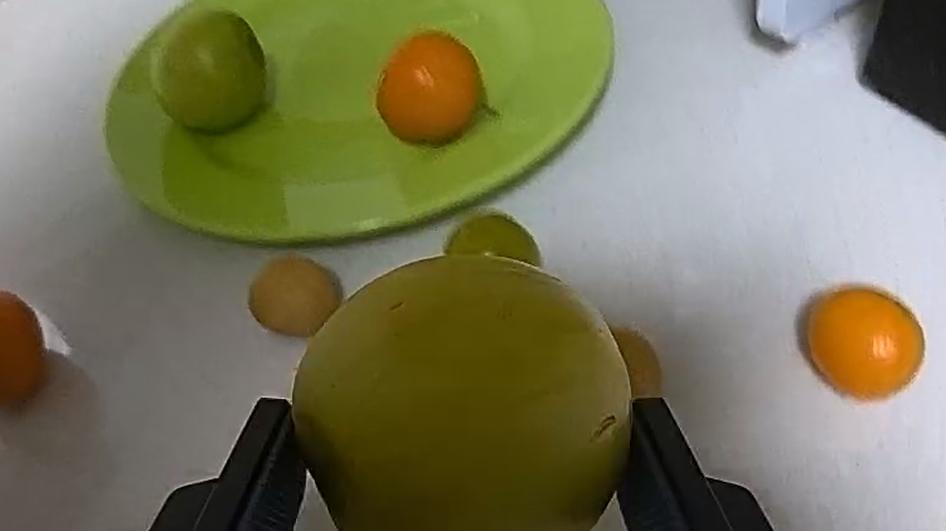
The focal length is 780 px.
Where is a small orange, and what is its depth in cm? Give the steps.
Position in the image: (431, 87)
Endpoints: (403, 140), (457, 40)
Apparent size = sqrt((457 - 403)**2 + (140 - 40)**2) = 114 px
Actual size ~ 4.1 cm
Depth = focal length * actual size / apparent size = 780 * 4.1 / 114 = 28.1 cm
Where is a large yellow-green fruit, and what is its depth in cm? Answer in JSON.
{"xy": [465, 394], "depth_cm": 9.5}
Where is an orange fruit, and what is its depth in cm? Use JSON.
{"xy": [4, 360], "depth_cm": 22.1}
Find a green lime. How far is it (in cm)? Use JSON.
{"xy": [207, 59], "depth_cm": 29.2}
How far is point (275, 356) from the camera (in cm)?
24.1
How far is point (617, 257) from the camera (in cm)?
25.3
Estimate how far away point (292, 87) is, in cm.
33.5
